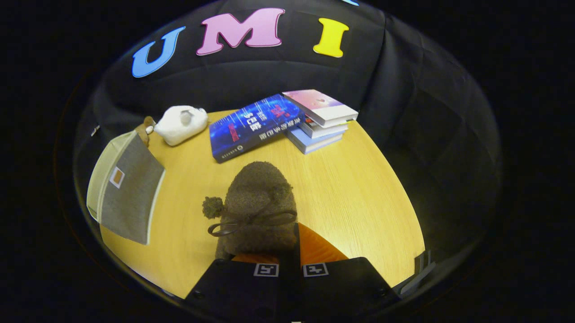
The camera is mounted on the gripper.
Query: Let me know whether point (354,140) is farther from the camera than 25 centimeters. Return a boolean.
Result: true
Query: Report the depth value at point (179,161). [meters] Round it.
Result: 0.35 meters
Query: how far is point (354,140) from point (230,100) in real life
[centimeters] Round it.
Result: 56 centimeters
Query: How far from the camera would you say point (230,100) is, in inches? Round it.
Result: 22 inches
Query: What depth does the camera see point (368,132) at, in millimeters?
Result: 802 millimeters
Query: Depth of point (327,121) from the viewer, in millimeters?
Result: 351 millimeters
